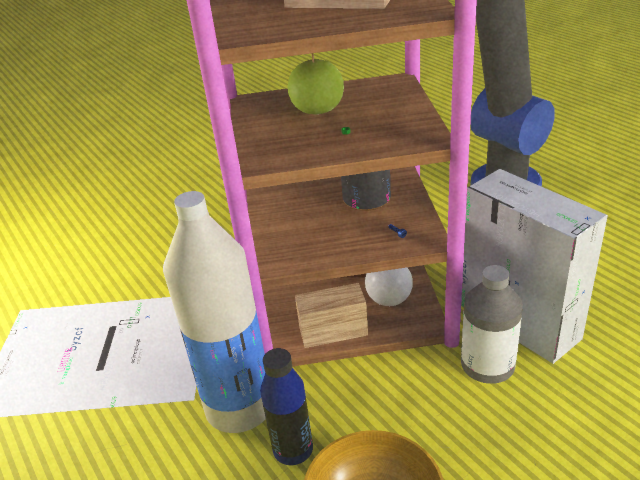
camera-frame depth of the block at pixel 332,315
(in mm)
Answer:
871
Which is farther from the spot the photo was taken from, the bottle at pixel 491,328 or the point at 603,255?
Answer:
point at 603,255
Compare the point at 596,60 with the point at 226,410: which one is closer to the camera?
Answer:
point at 226,410
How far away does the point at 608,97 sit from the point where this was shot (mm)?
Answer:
1441
